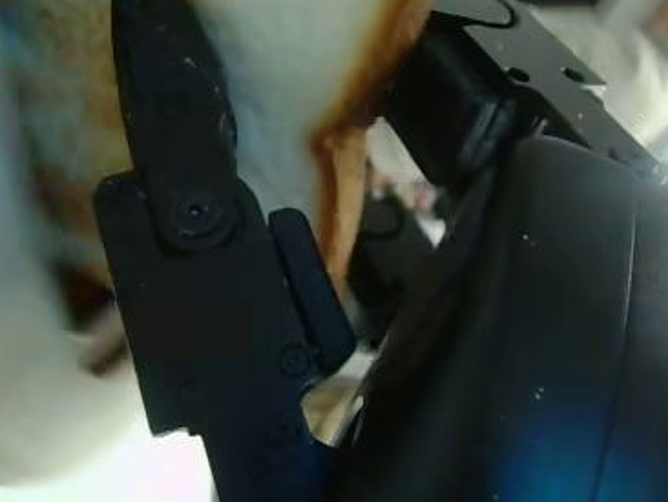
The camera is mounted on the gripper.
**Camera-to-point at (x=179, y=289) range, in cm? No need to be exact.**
8

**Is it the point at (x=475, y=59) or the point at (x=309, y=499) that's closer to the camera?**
point at (x=309, y=499)

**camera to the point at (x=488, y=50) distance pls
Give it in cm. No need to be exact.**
10

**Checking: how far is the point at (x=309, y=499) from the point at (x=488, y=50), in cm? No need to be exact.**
8

